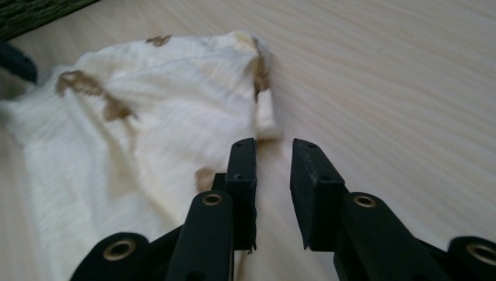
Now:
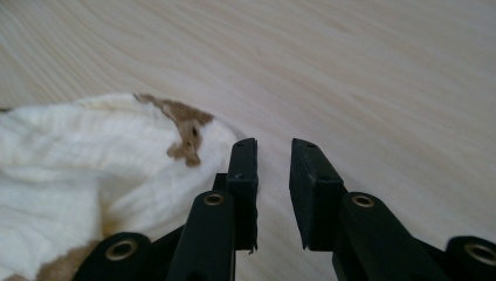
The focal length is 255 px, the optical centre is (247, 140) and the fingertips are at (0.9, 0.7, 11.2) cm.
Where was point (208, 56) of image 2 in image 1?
[357, 33]
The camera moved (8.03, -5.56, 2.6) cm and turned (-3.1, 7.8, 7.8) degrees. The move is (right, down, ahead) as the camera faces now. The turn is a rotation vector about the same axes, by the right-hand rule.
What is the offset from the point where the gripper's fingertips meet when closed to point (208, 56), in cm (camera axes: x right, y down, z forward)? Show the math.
Same point in image 1: (357, 33)
Lens distortion: small
Without the rotation = (357, 33) rotated by (3.1, -7.8, -7.8) degrees = (304, 10)
Parallax in x = 304 - 208 = 96 px
Pixels from centre = 304 - 247 = 57 px
Depth = (focal length · move right - pixels from centre · move ahead) / parallax = (255 · 8.03 - 57 · 2.6) / 96 = (2047.65 - 148.2) / 96 = 1899.45 / 96 = 19.8 cm
Right of the camera = (x - centre x) · depth / focal length = (208 - 247) · 19.8 / 255 = -3.0 cm
Down from the camera = (y - centre y) · depth / focal length = (56 - 140) · 19.8 / 255 = -6.5 cm
Offset = (right, down, depth) - fingertips = (-3.0, -6.5, 19.8) - (0.9, 0.7, 11.2) = (-3.9, -7.2, 8.6) cm
Between the fingers? no
